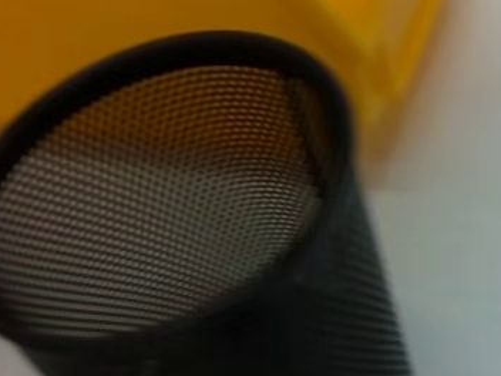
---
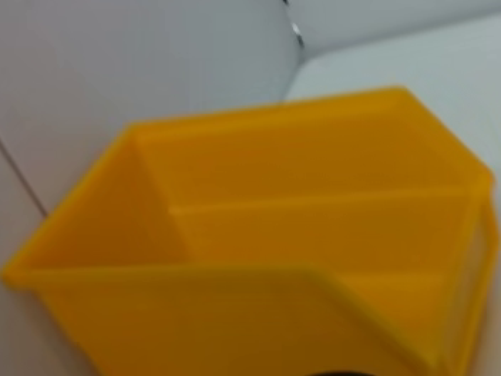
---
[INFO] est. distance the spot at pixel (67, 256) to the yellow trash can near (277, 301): 15 centimeters
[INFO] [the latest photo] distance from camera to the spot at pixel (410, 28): 79 centimeters
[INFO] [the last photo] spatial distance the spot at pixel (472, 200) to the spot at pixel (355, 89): 31 centimeters
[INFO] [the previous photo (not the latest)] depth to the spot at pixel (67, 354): 15 centimeters
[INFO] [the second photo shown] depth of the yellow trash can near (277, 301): 37 centimeters
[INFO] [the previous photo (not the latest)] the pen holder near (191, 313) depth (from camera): 14 centimeters
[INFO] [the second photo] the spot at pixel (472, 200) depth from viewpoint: 44 centimeters
